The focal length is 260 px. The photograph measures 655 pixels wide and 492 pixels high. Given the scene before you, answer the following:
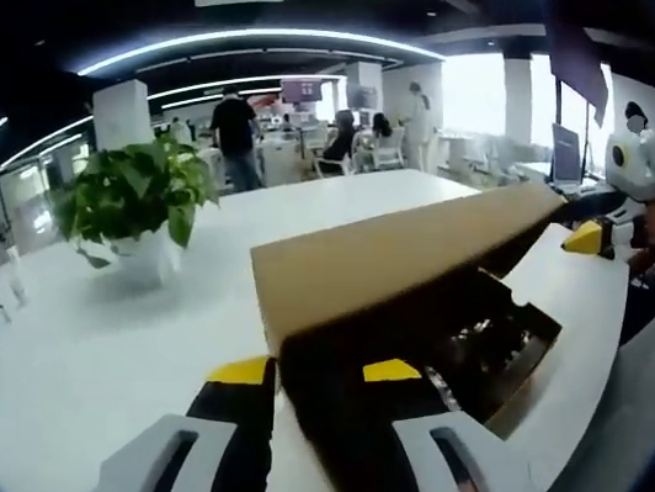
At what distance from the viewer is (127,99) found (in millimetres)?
3340

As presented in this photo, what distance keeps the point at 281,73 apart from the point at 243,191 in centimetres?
462.8

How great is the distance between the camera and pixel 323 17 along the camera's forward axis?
3.052 metres

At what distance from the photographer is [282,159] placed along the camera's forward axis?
3037 millimetres

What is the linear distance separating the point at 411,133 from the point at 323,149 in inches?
68.40

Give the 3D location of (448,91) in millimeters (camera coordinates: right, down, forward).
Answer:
(2675, -3297, 4482)

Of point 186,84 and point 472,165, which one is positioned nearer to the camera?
point 472,165

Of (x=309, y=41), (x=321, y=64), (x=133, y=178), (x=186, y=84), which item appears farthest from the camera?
(x=321, y=64)

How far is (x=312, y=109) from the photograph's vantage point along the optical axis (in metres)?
3.337

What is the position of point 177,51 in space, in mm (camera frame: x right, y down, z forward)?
(-2612, -3466, 3076)

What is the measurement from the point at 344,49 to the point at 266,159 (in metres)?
3.846

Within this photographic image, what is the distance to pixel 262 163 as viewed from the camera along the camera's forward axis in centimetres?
298.0

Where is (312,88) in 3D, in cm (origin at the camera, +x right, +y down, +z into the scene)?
(-18.7, -214.4, 308.5)

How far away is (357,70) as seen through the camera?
206.82 inches

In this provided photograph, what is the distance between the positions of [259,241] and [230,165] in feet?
7.667

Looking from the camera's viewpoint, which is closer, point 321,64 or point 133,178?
point 133,178

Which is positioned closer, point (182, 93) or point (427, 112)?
point (427, 112)

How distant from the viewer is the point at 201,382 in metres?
0.271

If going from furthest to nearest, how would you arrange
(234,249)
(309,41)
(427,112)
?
1. (309,41)
2. (427,112)
3. (234,249)

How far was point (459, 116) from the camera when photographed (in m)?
4.414

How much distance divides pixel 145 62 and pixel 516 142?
22.249ft

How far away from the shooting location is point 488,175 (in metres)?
3.904

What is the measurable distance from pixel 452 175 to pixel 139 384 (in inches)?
198.08
